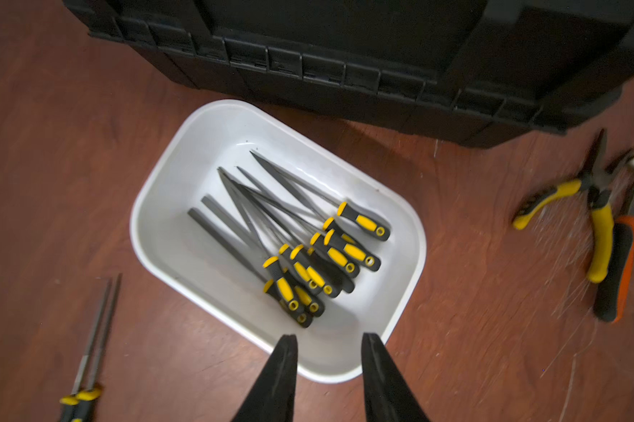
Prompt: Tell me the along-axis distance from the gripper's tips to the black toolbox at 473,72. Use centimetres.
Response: 10 centimetres.

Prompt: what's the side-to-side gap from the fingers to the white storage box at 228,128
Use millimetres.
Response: 112 millimetres left.

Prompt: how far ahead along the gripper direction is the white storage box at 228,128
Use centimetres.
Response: 20 centimetres.

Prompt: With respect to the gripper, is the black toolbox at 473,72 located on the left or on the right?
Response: Right.

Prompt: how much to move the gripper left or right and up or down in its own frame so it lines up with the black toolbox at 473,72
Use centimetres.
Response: 8 centimetres right, 9 centimetres up.

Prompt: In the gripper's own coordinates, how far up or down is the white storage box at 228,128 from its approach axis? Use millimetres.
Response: 49 millimetres up.

